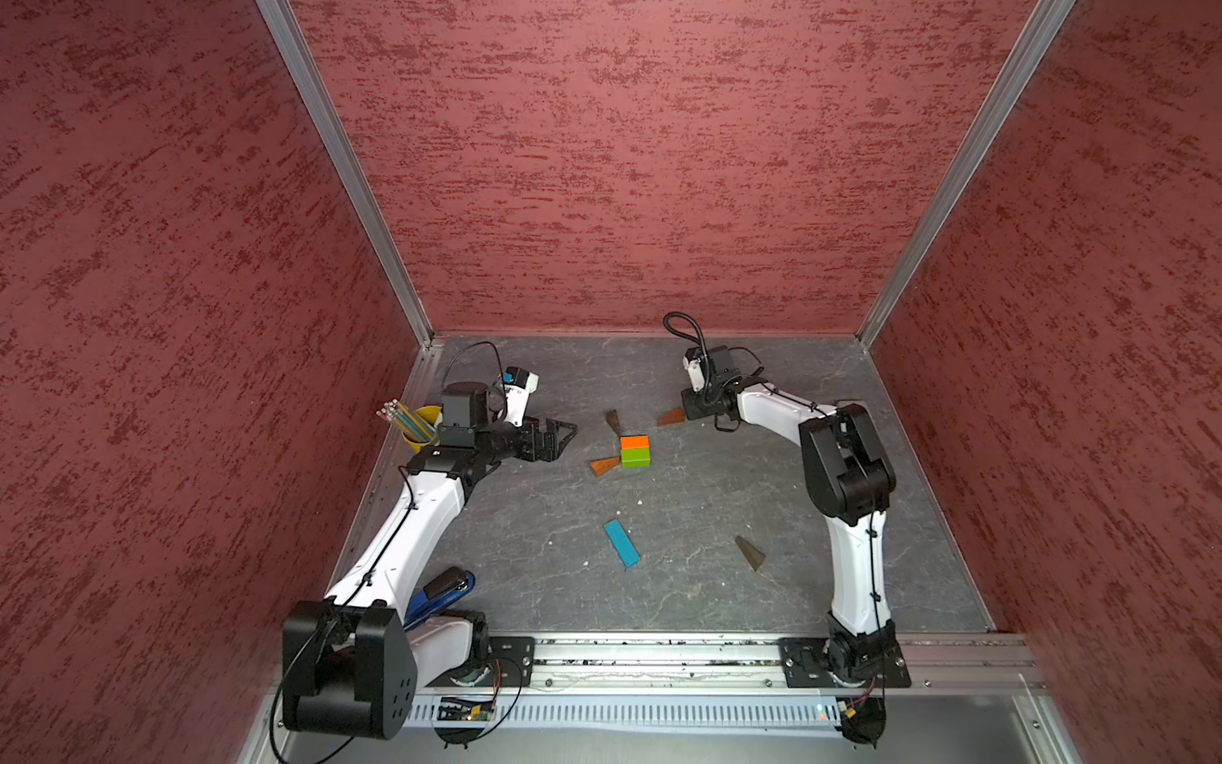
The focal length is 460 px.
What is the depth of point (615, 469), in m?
0.982
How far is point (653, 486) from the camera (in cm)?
96.0
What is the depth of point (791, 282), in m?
1.132
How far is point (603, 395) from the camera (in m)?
1.116
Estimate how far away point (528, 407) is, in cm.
74.0
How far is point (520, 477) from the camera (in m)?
0.972
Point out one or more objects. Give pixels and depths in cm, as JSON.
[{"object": "green rectangular block", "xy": [629, 458], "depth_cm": 96.8}, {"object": "orange triangular block", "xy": [599, 467], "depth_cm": 96.0}, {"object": "bundle of pencils", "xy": [411, 421], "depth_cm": 89.1}]
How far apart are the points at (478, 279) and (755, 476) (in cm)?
79.4
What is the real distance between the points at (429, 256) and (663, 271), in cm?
55.2
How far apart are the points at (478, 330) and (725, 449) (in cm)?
73.4
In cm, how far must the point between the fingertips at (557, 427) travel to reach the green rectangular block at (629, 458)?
21.0
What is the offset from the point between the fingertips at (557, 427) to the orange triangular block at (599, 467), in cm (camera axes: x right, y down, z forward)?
6.9, 9.8, 13.5
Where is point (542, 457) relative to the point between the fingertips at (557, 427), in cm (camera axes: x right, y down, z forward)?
-1.0, 3.9, -8.7
